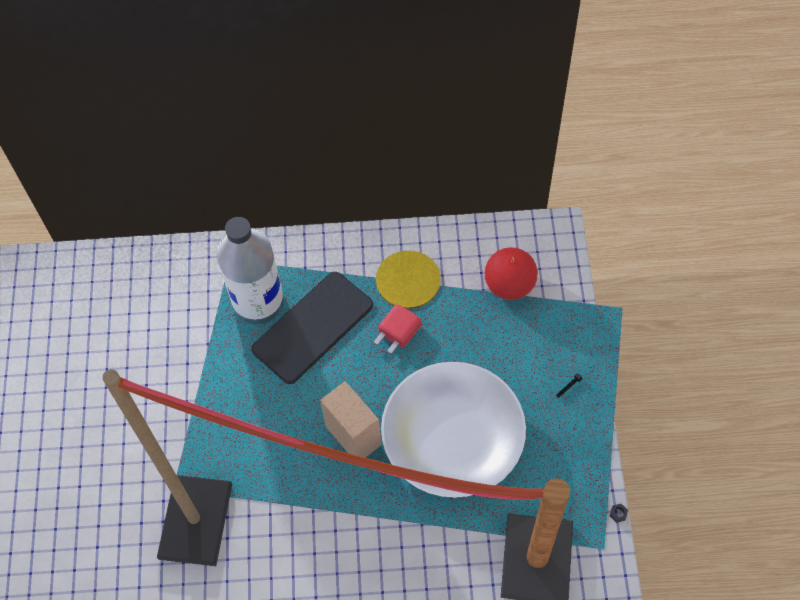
Query: What's the camera depth reading for the point at [499, 206]?
A: 125 centimeters B: 206 centimeters C: 76 centimeters D: 340 centimeters
Result: B: 206 centimeters
Query: What's the straight distance from the coaster @ [408, 279] over to the point at [536, 490]?
A: 103 centimeters B: 21 centimeters C: 10 centimeters D: 47 centimeters
Result: D: 47 centimeters
Query: I want to know how far the box @ [351, 421] is from the camera.
A: 142 centimeters B: 1022 centimeters C: 530 centimeters D: 274 centimeters
Result: A: 142 centimeters
Query: In three-dimensional space, how far apart are the box @ [351, 421] and the phone @ [312, 327]?
A: 19 centimeters B: 39 centimeters
Result: A: 19 centimeters
Query: Give me the range from the camera to the point at [374, 424].
A: 69 centimeters B: 34 centimeters C: 143 centimeters D: 294 centimeters
Result: C: 143 centimeters
